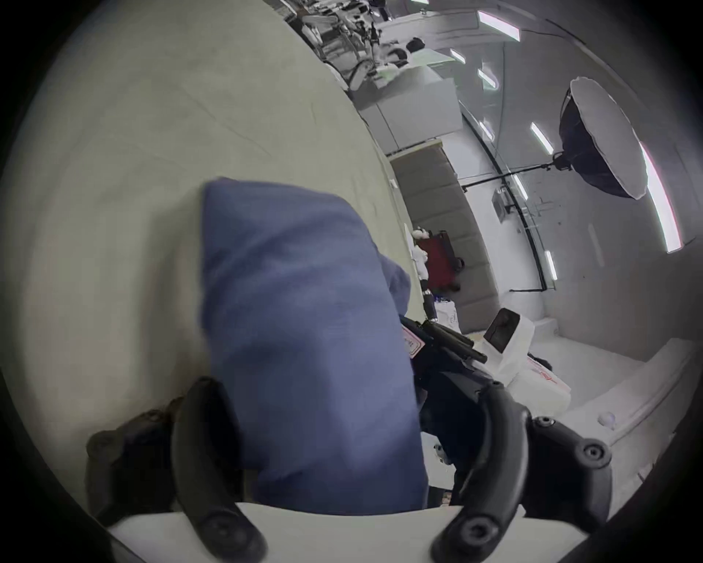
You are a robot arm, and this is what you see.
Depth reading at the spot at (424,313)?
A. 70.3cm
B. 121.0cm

A

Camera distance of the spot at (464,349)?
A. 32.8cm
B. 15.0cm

B

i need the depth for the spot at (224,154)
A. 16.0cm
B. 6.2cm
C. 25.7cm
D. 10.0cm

D

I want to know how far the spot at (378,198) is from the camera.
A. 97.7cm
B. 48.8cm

B

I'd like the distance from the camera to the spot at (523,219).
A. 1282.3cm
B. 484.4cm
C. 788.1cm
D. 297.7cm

B

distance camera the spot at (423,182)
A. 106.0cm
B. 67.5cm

A

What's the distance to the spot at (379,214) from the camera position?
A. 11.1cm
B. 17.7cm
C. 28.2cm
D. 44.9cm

D

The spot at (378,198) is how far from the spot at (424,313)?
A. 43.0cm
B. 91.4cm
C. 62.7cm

A

